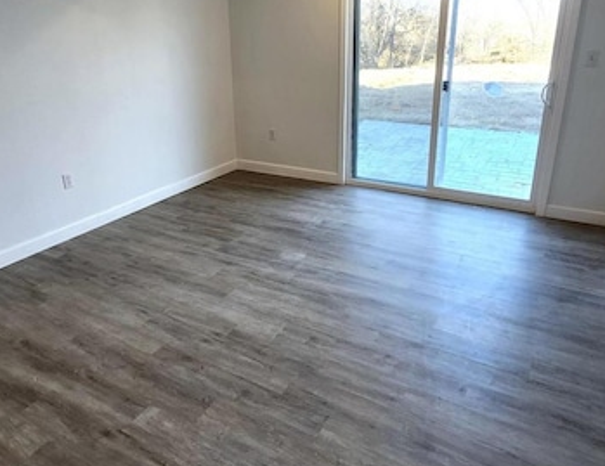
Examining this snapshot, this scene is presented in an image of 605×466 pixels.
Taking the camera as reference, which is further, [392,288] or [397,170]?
[397,170]

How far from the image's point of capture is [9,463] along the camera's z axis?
1.65 meters

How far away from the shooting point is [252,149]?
4.62 meters

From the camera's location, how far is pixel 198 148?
419cm

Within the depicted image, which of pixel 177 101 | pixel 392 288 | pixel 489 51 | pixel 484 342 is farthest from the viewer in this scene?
pixel 177 101

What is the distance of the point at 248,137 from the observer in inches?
180

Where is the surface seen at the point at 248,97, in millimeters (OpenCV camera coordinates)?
(-570, -1483, 4353)

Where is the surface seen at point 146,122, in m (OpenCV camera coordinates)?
(-1.35, -0.99, 3.58)

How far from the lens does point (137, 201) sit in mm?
3716

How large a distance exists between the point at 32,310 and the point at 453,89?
3.34 metres

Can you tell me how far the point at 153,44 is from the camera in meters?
3.41

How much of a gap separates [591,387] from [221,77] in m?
3.87

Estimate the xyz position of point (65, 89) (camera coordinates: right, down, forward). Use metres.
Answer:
(-1.68, -1.04, 2.91)

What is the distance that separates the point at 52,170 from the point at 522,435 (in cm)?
315

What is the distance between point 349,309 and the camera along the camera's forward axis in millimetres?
2371

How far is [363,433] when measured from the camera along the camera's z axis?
5.58 ft

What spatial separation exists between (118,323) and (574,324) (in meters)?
2.35

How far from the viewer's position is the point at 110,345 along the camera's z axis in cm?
219

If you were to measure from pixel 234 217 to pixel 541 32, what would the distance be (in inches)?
110

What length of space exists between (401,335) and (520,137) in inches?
85.9

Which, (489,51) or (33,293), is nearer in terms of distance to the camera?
(33,293)

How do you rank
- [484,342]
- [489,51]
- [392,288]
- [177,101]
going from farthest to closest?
1. [177,101]
2. [489,51]
3. [392,288]
4. [484,342]
